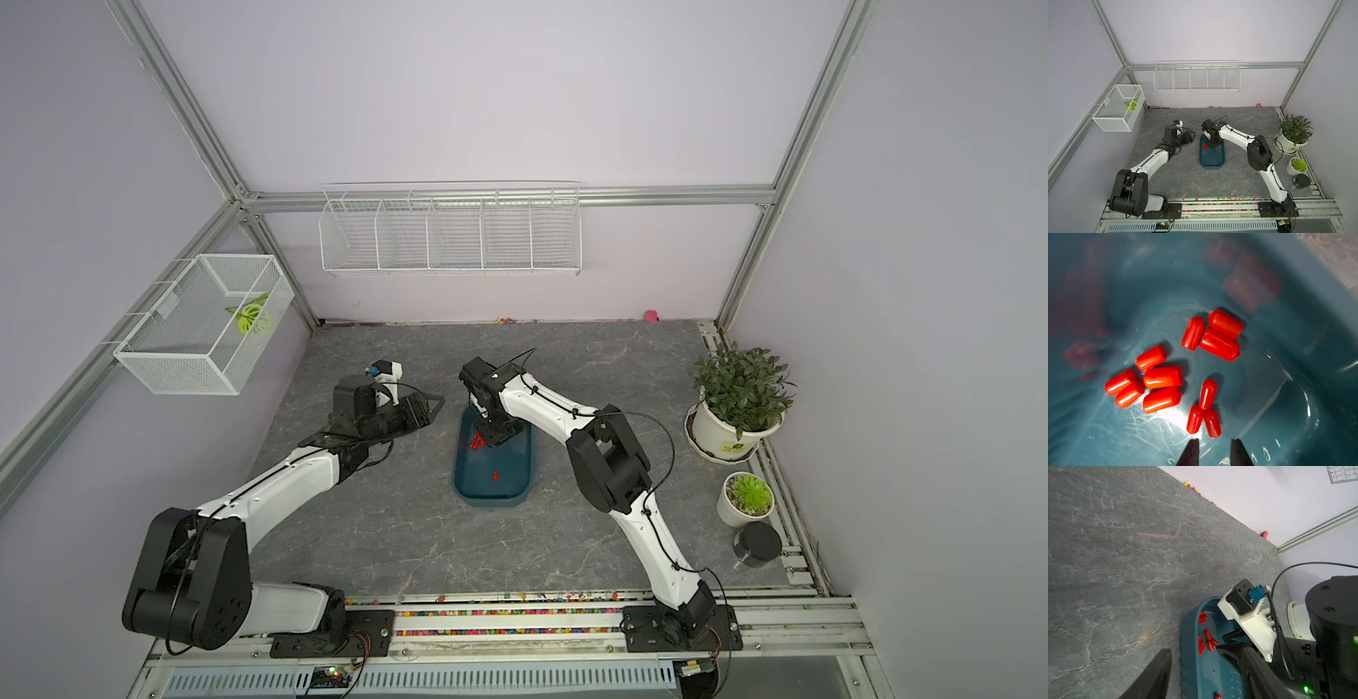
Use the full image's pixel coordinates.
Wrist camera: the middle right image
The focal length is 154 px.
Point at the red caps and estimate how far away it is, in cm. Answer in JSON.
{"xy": [1162, 378], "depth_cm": 9.3}
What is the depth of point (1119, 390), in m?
0.095
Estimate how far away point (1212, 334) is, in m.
0.089
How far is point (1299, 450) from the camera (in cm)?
11.4
